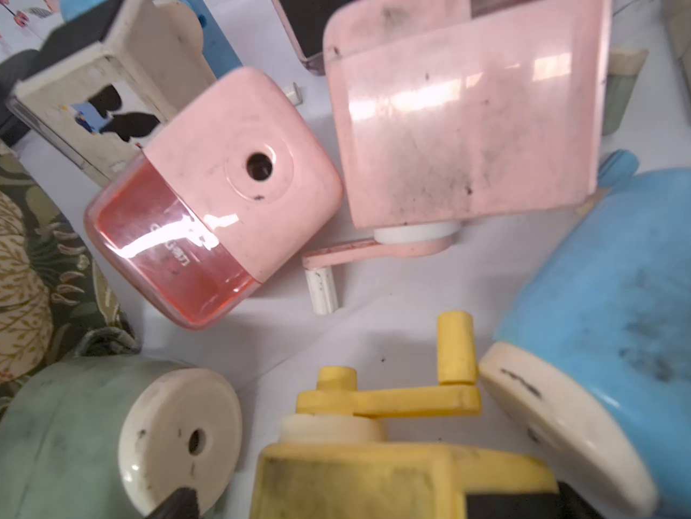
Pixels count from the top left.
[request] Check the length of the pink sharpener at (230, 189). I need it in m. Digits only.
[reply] 0.075
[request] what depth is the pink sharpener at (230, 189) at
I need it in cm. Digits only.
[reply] 11.5
